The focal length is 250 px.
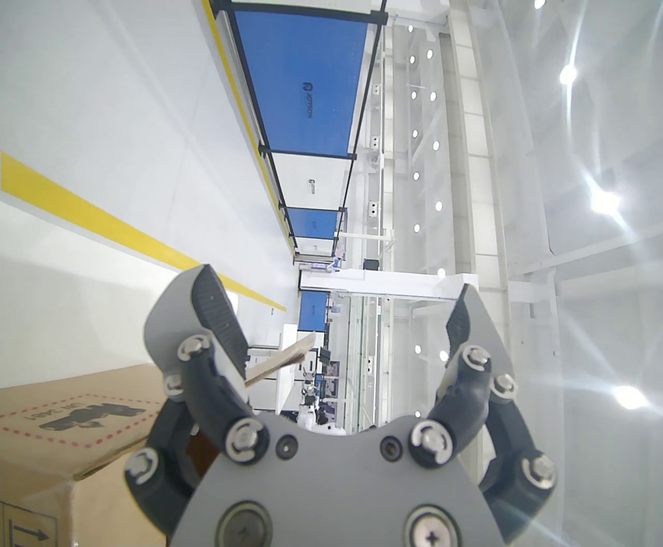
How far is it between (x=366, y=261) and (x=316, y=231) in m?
2.103

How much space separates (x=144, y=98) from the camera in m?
1.062

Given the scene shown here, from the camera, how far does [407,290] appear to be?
18.338 ft

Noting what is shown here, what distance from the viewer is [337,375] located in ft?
23.406

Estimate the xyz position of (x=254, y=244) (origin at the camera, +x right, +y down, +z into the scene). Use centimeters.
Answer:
(-101.1, -35.2, 297.7)

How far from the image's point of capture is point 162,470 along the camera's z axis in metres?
0.061

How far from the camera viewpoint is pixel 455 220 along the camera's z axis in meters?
5.523

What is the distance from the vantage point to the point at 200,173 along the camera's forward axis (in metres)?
1.637

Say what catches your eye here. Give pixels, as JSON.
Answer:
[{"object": "box", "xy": [77, 414]}]

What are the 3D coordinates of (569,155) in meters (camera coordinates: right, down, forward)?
(3.604, -1.844, 3.590)

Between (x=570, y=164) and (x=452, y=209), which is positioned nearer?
(x=570, y=164)

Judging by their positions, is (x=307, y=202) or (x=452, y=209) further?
(x=452, y=209)

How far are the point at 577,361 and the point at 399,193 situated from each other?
17.080 ft

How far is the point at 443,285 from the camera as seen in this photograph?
5405mm

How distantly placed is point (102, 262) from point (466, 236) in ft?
19.183

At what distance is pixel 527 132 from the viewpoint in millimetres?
4332

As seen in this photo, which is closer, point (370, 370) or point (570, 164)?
point (570, 164)

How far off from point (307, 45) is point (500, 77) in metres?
5.346
